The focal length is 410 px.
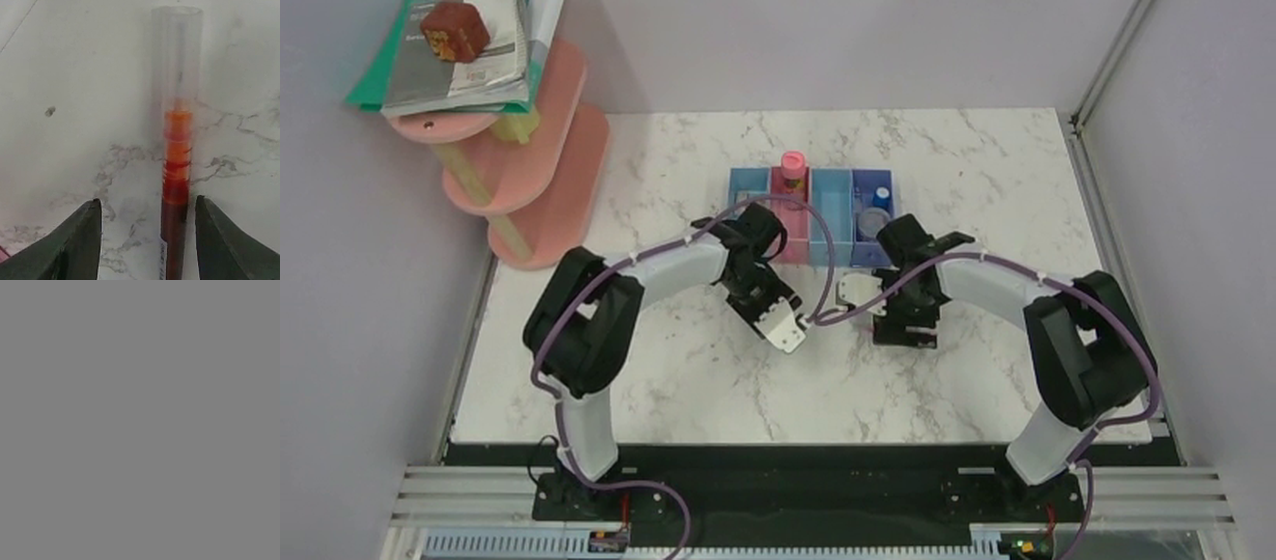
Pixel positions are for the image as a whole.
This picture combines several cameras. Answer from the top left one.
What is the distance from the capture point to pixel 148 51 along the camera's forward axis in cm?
12.9

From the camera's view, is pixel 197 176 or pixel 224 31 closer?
pixel 224 31

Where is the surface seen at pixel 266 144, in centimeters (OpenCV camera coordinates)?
(4.0, 0.2, 12.9)

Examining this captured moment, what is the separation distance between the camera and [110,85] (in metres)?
0.14

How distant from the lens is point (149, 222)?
0.16m

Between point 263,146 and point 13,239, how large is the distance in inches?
5.14

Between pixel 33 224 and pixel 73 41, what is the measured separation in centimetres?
9.2

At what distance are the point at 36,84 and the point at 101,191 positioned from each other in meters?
0.05

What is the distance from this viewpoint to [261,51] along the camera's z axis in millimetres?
117

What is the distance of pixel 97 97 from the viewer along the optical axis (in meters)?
0.14

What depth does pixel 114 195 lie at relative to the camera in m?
0.16

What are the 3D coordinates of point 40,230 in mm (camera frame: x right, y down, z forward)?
(-46, 42, 189)

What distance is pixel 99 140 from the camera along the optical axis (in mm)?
152

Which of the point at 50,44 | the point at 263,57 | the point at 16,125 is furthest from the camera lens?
the point at 16,125

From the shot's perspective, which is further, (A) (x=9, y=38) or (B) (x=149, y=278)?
(B) (x=149, y=278)

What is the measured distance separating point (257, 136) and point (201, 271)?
0.05 meters

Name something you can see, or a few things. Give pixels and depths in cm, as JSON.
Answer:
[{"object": "thin red pen", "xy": [173, 238], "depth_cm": 15.1}]

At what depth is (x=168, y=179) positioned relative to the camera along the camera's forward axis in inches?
5.45
